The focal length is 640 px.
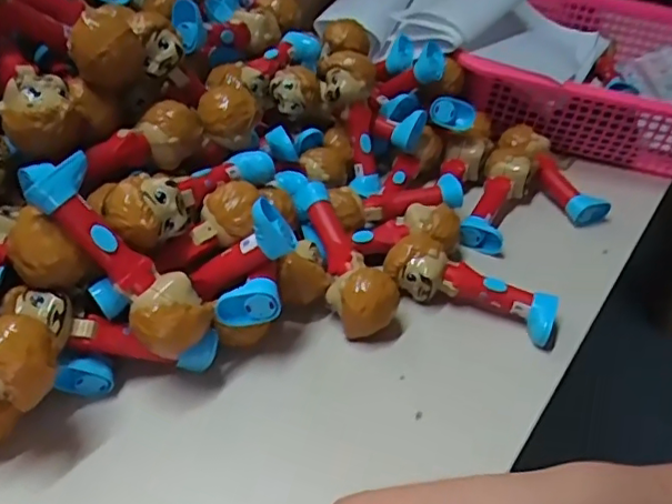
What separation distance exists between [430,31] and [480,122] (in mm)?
102

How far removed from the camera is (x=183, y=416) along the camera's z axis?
384mm

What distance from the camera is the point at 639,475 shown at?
306mm

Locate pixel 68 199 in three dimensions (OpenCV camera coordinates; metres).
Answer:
(-0.145, -0.029, 0.346)

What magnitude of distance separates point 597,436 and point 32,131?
4.846 feet

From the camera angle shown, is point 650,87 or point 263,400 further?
point 650,87

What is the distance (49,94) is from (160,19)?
106 millimetres

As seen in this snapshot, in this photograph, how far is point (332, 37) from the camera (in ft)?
1.847

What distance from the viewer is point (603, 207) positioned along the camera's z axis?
56.1 centimetres

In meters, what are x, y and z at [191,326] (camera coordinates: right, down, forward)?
(-0.082, 0.042, 0.360)

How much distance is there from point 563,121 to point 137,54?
1.369 feet

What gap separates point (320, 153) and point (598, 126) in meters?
0.289

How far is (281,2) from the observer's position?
602mm

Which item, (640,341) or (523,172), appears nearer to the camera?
(523,172)

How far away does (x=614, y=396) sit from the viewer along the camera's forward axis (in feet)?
4.863

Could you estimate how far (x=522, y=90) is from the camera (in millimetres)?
612

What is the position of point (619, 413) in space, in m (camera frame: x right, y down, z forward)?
(0.666, 0.380, 1.495)

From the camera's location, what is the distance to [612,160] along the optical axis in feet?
2.157

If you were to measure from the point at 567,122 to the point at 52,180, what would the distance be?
492 millimetres

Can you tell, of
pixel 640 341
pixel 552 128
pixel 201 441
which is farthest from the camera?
pixel 640 341

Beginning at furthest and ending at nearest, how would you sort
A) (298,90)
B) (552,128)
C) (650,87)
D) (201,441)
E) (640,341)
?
(640,341)
(650,87)
(552,128)
(298,90)
(201,441)

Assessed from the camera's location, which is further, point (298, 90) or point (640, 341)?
point (640, 341)

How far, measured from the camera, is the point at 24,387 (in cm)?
31.1
